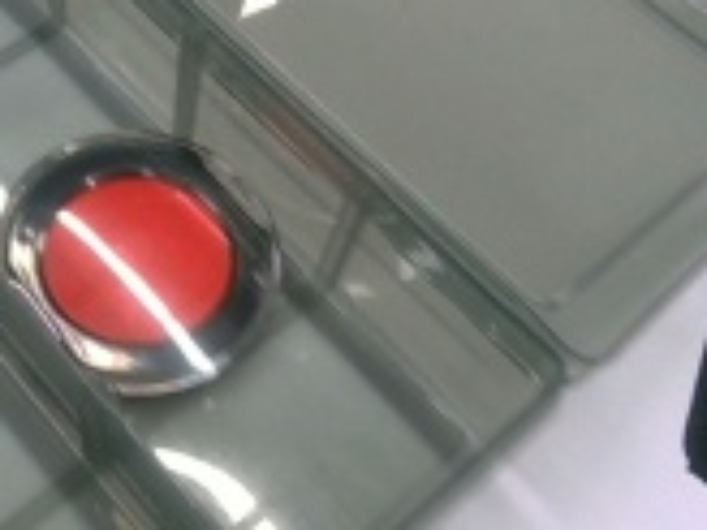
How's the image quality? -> Blurry and low resolution, with bright glare
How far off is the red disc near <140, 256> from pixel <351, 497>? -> about 66 millimetres
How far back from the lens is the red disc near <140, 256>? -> about 197 millimetres
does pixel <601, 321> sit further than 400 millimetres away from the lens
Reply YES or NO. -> NO
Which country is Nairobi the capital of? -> Nairobi is the capital of Kenya.
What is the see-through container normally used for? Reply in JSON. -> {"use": "storing and organizing small items"}
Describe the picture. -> A round red object with a shiny silver rim sits in a clear greyish plastic box with compartments and an open lid, on a pale surface.
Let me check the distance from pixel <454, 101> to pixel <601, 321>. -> about 64 millimetres
